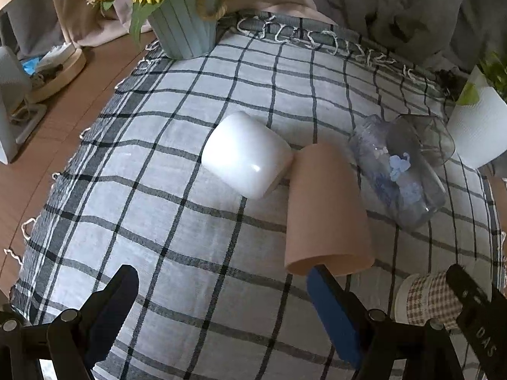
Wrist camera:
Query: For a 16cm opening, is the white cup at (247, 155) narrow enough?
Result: Yes
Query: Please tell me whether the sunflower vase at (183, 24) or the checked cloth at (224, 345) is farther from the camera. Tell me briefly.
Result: The sunflower vase is further.
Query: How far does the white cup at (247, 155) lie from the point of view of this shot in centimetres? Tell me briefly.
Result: The depth is 19.1cm.
